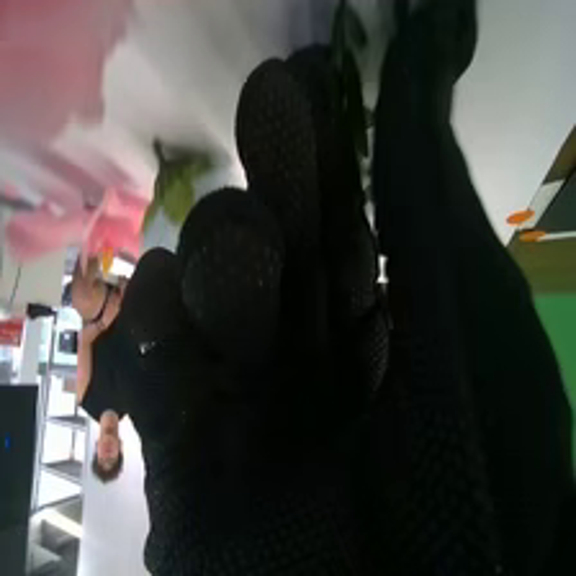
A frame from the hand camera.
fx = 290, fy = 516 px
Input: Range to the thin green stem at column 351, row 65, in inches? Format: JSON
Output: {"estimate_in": 3.5}
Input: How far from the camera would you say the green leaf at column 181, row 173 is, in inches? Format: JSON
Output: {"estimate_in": 5.4}
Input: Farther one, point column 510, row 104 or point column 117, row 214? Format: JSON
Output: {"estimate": "point column 117, row 214"}
